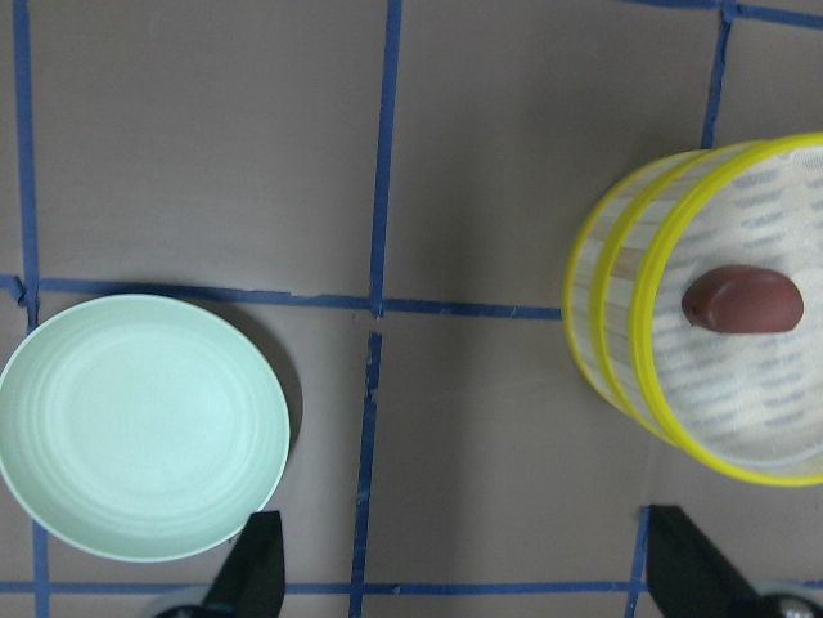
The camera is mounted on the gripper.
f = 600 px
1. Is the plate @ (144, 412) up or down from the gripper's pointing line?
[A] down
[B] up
[A]
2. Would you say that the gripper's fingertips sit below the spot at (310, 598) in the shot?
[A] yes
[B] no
[B]
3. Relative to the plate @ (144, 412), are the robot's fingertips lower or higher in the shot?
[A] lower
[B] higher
[A]
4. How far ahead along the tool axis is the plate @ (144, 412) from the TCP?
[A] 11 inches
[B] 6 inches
[A]
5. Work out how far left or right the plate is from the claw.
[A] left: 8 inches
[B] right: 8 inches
[A]
